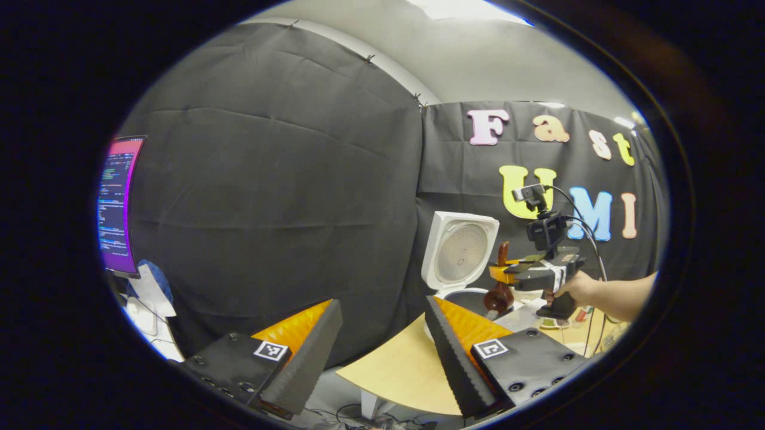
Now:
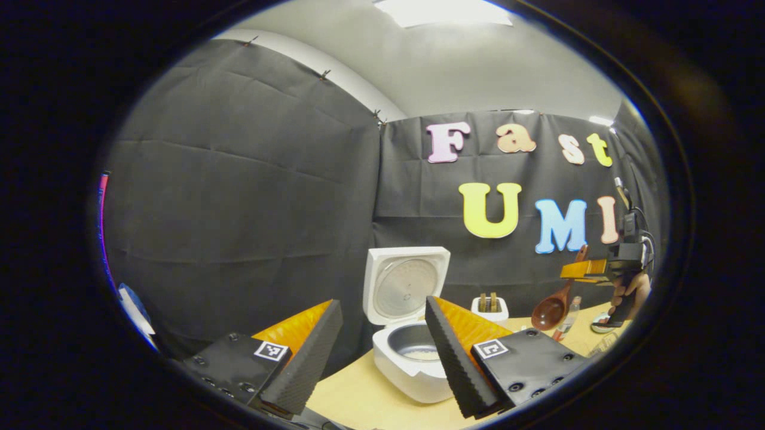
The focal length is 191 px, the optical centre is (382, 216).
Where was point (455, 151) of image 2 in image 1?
[495, 136]
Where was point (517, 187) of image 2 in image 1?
[553, 173]
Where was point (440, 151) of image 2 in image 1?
[481, 134]
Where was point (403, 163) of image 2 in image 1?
[445, 143]
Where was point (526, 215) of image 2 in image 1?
[560, 200]
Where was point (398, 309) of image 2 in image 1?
[452, 273]
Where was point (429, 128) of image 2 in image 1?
[470, 112]
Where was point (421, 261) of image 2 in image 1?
[477, 227]
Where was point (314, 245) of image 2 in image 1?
[363, 216]
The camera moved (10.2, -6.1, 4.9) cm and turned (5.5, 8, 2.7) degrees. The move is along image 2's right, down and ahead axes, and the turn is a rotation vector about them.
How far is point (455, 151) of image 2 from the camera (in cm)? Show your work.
Same point in image 1: (495, 136)
Lens distortion: too large to triangulate
Depth by eye ≈ 107.4 cm
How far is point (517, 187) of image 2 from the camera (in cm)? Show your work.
Same point in image 1: (553, 173)
Lens distortion: too large to triangulate
Depth by eye ≈ 82.8 cm
